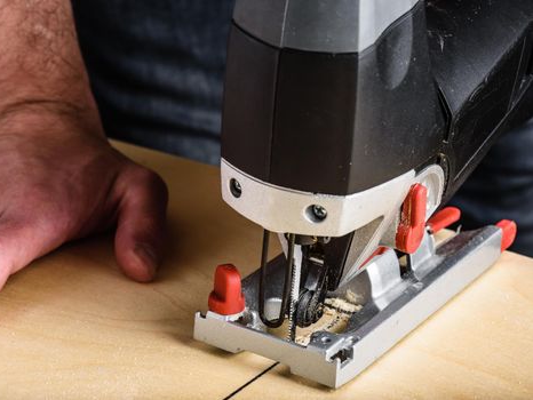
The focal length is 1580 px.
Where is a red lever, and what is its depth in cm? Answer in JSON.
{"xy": [412, 220], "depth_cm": 80.4}
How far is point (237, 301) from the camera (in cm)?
80.7
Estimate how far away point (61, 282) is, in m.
0.881
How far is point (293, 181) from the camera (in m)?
0.736
